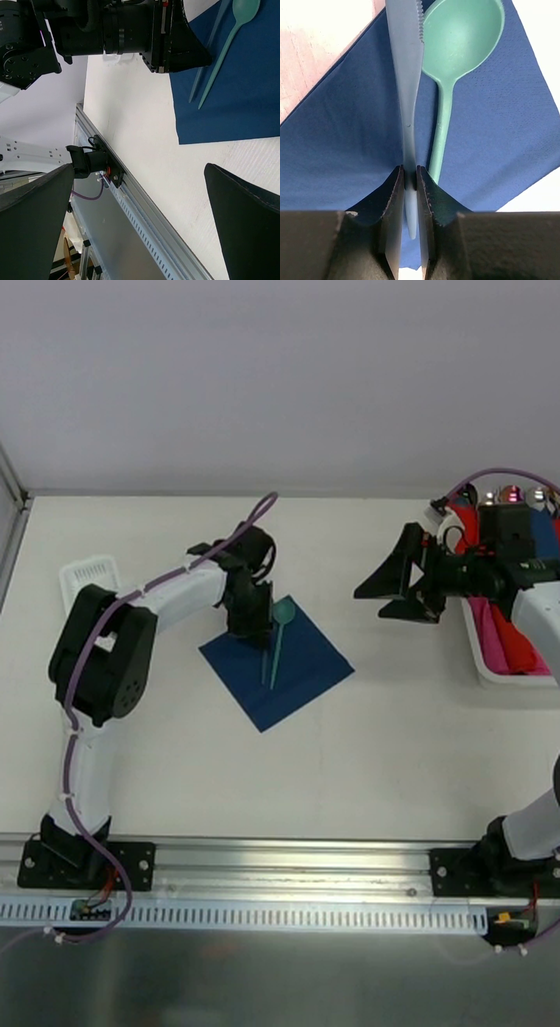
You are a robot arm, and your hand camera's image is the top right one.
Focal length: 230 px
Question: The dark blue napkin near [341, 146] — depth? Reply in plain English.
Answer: It's about 5.2 inches away.

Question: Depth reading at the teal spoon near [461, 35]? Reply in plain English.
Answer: The depth is 4.0 inches.

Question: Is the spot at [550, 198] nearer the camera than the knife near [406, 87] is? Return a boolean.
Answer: False

